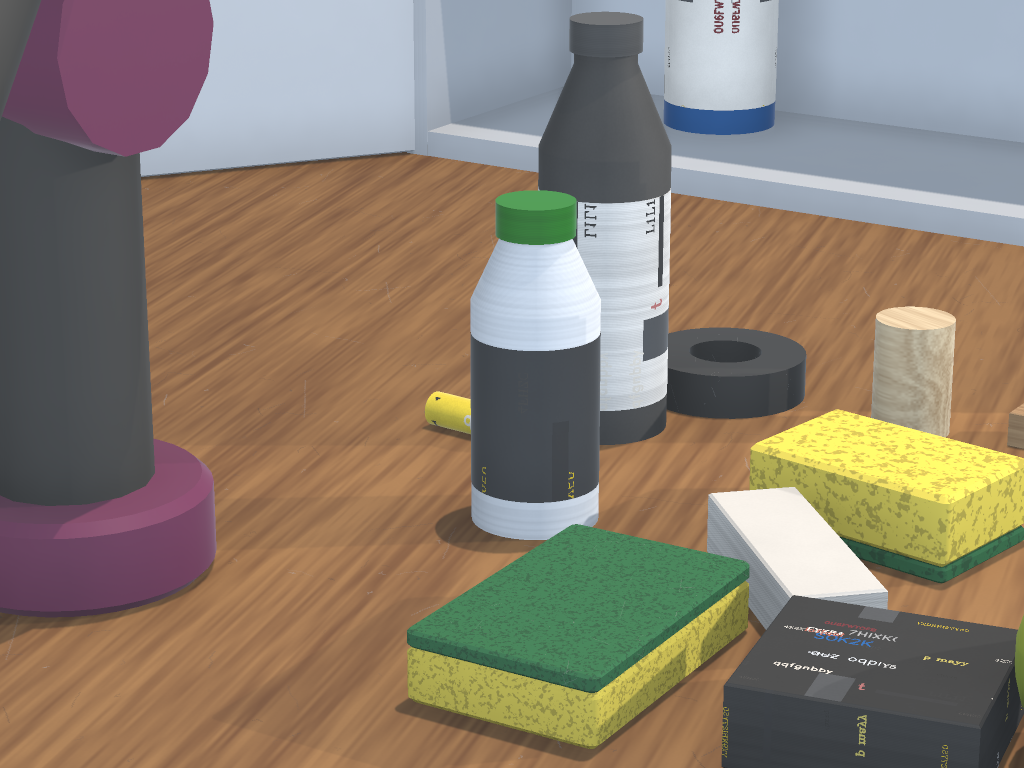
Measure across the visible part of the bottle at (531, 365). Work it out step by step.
Physical size ≈ 4.8 cm
Opposite edges: (470, 365), (599, 365)
Size in the image = 599 - 470 = 129 px
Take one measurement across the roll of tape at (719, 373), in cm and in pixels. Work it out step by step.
Physical size ≈ 6.1 cm
Opposite edges: (667, 373), (805, 373)
Size in the image = 805 - 667 = 138 px
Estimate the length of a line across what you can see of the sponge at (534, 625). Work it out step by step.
Physical size ≈ 8.9 cm
Opposite edges: (444, 605), (703, 662)
Size in the image = sqrt((703 - 444)^2 + (662 - 605)^2) = 265 px
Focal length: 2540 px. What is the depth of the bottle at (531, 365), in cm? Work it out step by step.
Depth = focal length * physical size / size in the image = 2540 * 4.8 / 129 = 94.5 cm
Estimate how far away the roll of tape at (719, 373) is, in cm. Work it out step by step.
Depth = focal length * physical size / size in the image = 2540 * 6.1 / 138 = 112.3 cm
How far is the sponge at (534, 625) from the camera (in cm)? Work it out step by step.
Depth = focal length * physical size / size in the image = 2540 * 8.9 / 265 = 85.3 cm
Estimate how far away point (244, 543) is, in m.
0.954
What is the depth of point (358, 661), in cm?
85.5
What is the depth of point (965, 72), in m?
1.522
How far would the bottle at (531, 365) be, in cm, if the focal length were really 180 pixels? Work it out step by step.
Depth = focal length * physical size / size in the image = 180 * 4.8 / 129 = 6.7 cm
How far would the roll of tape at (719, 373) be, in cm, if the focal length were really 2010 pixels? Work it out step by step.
Depth = focal length * physical size / size in the image = 2010 * 6.1 / 138 = 88.8 cm
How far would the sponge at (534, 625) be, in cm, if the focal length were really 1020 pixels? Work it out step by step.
Depth = focal length * physical size / size in the image = 1020 * 8.9 / 265 = 34.3 cm
